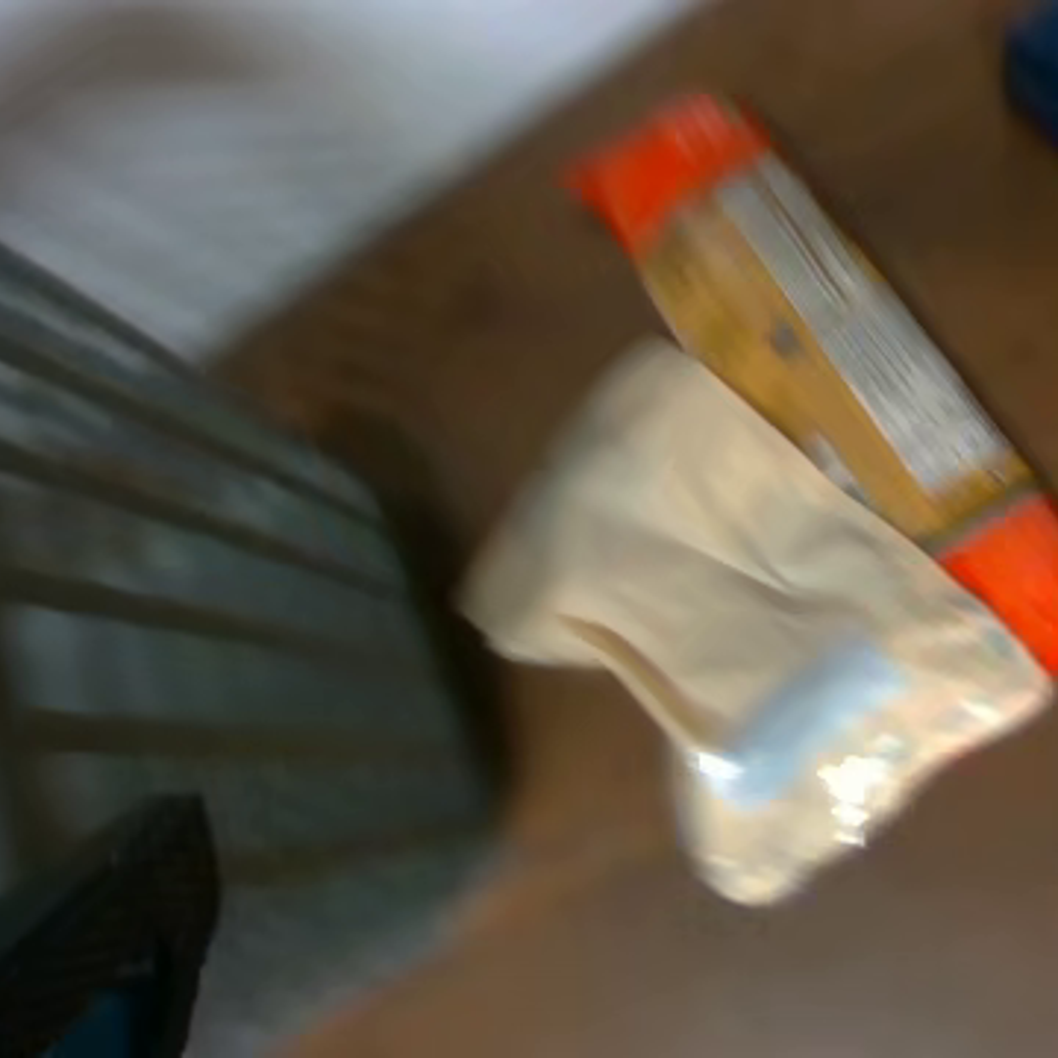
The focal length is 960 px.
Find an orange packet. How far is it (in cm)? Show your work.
Pixel: (777, 304)
Opposite edges: (793, 442), (925, 333)
Size in the image = sqrt((925 - 793)**2 + (442 - 333)**2) = 171 px
True size ~ 6.7 cm
Depth = focal length * true size / size in the image = 960 * 6.7 / 171 = 37.6 cm
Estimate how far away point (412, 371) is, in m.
0.485
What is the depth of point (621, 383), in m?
0.424
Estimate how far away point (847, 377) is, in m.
0.375
